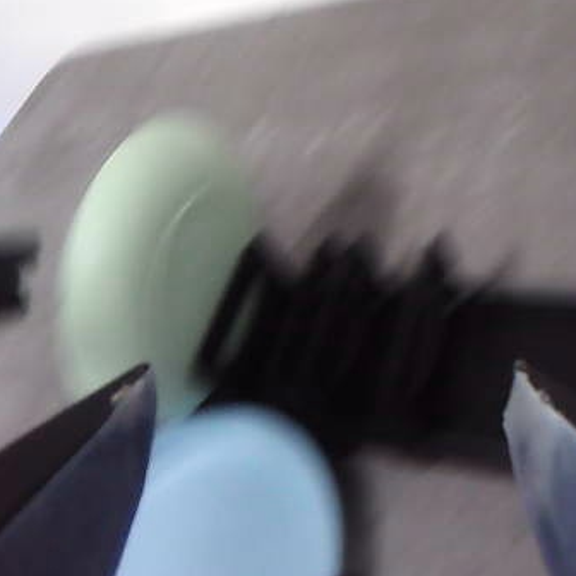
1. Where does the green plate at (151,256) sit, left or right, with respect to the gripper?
Confirmed: left.
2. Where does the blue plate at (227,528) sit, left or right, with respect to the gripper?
Confirmed: left.
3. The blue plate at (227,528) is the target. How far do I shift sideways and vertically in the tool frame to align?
The alignment correction needed for the blue plate at (227,528) in gripper coordinates is 6.5 centimeters left and 27.0 centimeters down.
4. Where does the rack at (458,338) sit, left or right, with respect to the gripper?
Confirmed: right.
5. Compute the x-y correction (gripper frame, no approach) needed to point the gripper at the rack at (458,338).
In gripper coordinates, pointing the fingers straight at the rack at (458,338) calls for a shift of 7.7 centimeters right and 15.8 centimeters down.
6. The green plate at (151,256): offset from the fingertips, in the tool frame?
Move 9.8 centimeters left, 9.0 centimeters down and 27.0 centimeters forward.
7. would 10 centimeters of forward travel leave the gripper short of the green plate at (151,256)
yes
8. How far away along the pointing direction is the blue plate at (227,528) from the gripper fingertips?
The blue plate at (227,528): 26.4 centimeters.
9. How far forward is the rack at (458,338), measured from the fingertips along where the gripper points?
30.2 centimeters forward.
